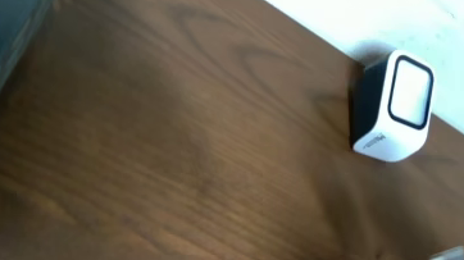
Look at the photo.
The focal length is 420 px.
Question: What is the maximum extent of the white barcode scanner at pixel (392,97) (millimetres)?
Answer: 143 millimetres.

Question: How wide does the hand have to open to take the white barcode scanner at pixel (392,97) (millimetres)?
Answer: 102 millimetres.

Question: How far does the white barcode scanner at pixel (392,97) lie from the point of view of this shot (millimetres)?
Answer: 510 millimetres.

